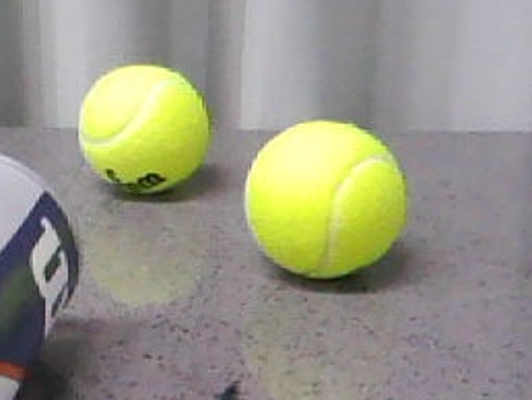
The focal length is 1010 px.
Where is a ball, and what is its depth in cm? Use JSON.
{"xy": [324, 186], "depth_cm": 40.3}
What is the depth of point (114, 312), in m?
0.403
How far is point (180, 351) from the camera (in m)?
0.372
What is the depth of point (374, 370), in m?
0.360
